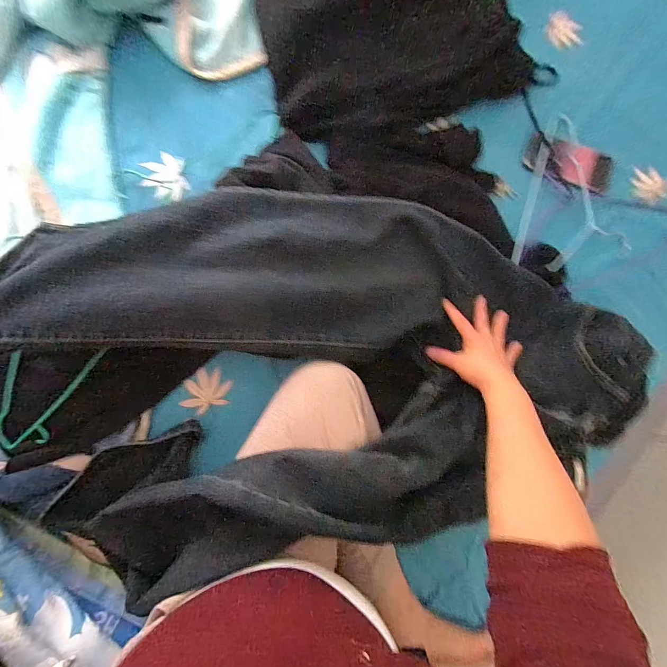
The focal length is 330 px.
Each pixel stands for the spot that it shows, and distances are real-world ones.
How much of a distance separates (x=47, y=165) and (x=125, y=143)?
118 millimetres

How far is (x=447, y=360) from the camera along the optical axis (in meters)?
0.473

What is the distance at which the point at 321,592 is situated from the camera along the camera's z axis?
0.400 meters

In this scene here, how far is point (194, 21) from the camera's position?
52.8 cm

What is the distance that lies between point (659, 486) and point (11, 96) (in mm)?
1706

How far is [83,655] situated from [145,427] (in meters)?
0.263

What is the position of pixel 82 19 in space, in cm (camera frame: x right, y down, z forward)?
(-38.6, -48.3, 50.1)

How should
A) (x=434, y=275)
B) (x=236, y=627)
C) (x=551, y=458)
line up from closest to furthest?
(x=551, y=458) → (x=236, y=627) → (x=434, y=275)

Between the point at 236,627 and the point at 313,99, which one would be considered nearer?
the point at 236,627

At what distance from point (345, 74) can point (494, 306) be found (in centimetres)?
45.5

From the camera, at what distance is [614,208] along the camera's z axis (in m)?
0.568

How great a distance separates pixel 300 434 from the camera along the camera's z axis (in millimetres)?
422

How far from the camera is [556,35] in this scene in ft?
1.969

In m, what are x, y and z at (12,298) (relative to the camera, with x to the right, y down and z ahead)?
(-0.365, -0.039, 0.370)

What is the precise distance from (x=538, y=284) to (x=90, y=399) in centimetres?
69.2

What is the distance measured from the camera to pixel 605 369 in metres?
0.475

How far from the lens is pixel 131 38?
52.0 cm

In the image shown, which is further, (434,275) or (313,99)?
(313,99)

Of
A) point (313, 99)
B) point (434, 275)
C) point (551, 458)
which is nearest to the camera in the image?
point (551, 458)

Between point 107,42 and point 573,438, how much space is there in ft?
3.139

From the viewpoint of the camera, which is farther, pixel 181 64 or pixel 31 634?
pixel 181 64

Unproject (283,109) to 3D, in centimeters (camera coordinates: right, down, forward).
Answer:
(-8.4, -37.9, 54.9)

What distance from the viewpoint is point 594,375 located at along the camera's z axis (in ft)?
1.557
